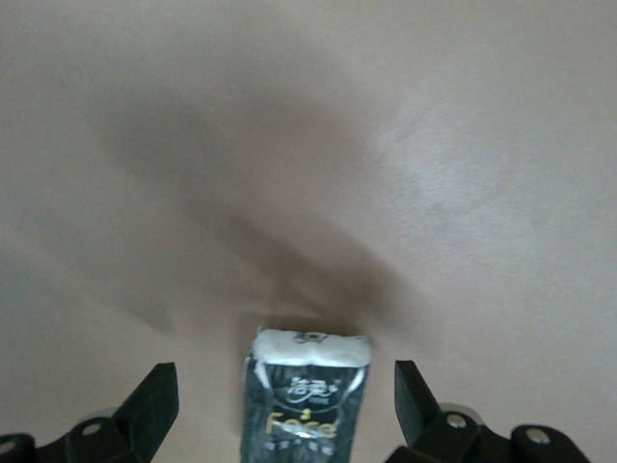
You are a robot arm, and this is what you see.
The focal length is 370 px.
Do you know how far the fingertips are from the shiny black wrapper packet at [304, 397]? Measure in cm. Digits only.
1.4
